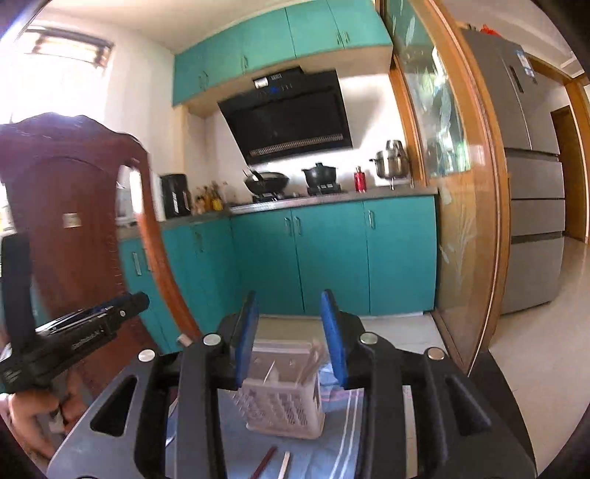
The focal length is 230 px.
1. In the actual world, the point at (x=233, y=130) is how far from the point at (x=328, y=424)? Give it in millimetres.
1838 millimetres
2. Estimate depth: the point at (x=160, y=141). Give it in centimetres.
141 centimetres
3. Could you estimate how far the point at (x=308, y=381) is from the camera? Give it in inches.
10 inches
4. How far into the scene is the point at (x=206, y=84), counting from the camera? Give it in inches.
54 inches
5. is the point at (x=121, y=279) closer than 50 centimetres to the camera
yes
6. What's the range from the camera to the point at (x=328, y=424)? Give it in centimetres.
27 centimetres
